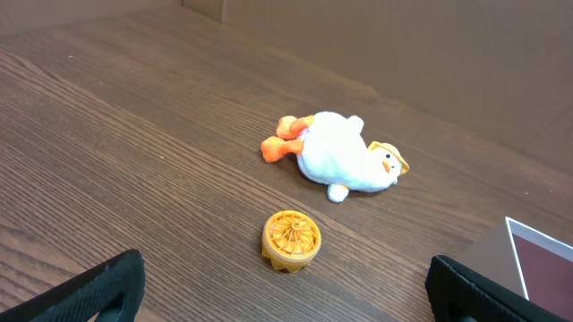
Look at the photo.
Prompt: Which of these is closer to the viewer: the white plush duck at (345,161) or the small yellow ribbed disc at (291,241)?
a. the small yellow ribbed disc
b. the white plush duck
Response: a. the small yellow ribbed disc

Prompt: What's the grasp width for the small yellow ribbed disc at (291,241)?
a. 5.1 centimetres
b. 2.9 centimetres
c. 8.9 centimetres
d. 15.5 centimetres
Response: a. 5.1 centimetres

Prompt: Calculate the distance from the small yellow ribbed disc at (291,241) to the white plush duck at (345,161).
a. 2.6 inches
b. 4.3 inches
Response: b. 4.3 inches

